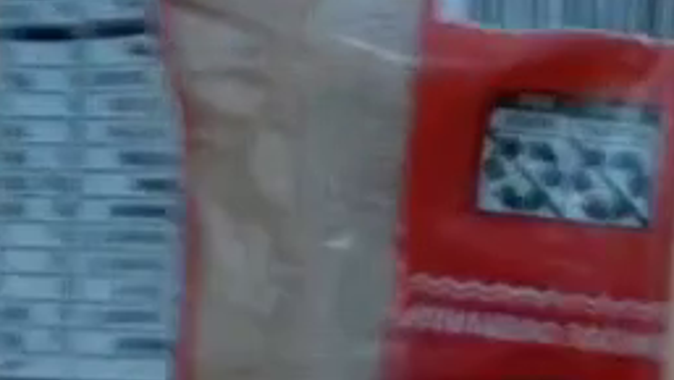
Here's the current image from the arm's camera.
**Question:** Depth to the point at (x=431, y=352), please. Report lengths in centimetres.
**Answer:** 11.8

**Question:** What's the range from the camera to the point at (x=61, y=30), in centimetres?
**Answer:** 14.4

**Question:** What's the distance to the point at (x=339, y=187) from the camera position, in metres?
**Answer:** 0.129

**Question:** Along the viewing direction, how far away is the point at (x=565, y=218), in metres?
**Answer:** 0.116

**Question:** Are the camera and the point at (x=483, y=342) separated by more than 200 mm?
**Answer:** No.

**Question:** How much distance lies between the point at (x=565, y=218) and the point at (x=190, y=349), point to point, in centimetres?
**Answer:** 6.0

